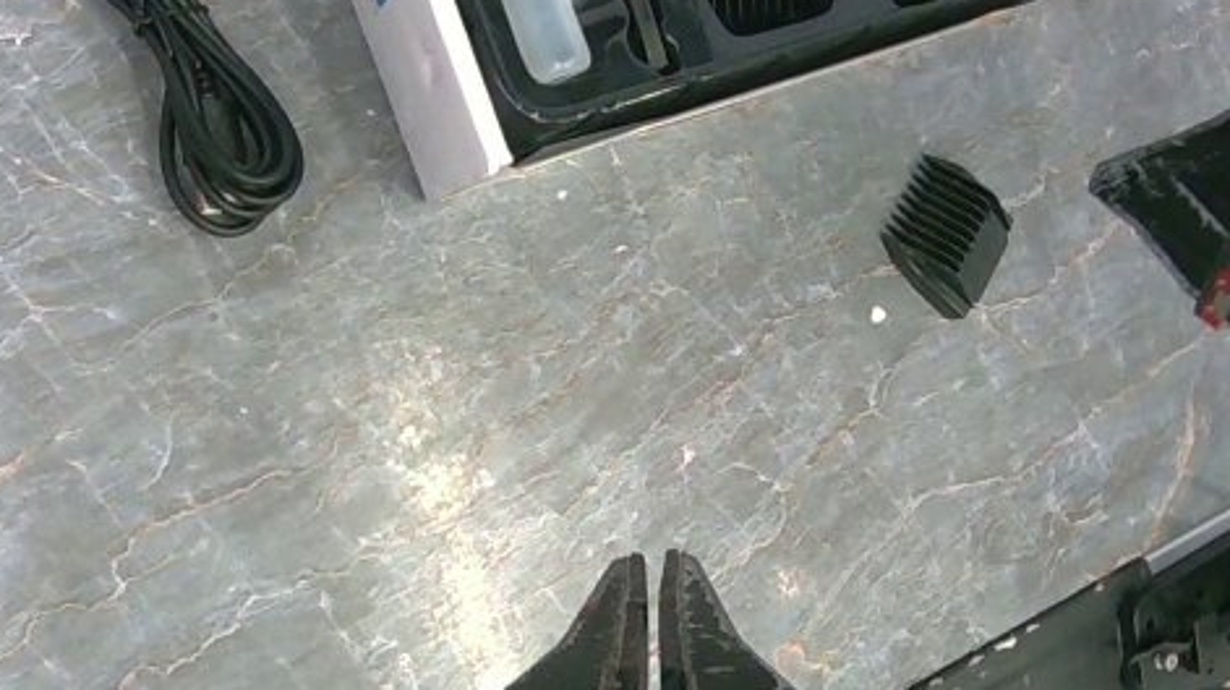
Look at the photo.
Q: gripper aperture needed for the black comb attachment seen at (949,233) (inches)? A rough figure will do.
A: about 2 inches
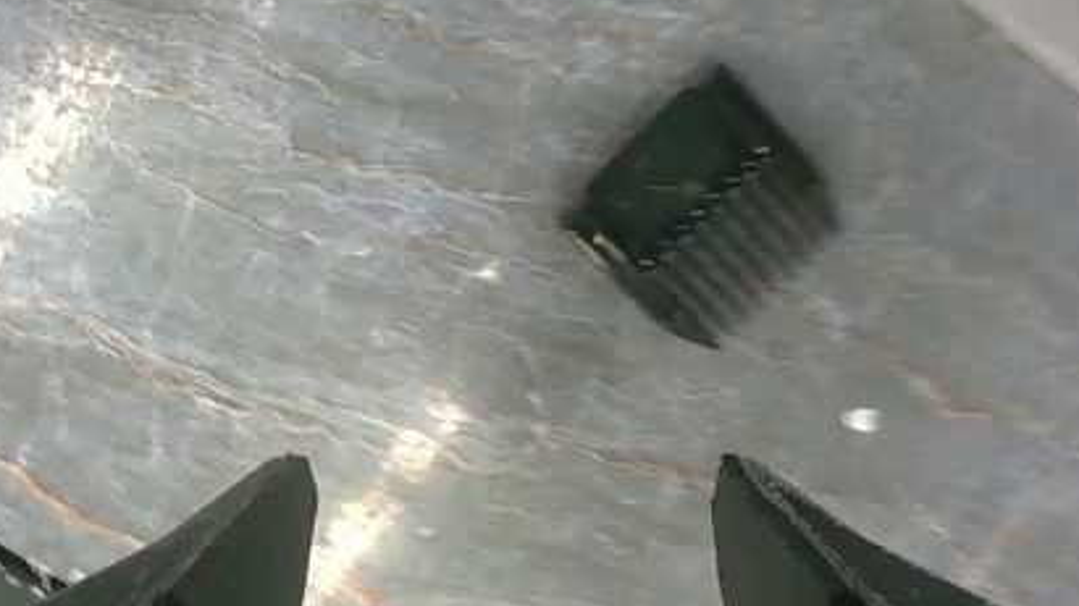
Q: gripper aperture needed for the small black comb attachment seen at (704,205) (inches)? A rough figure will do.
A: about 2 inches
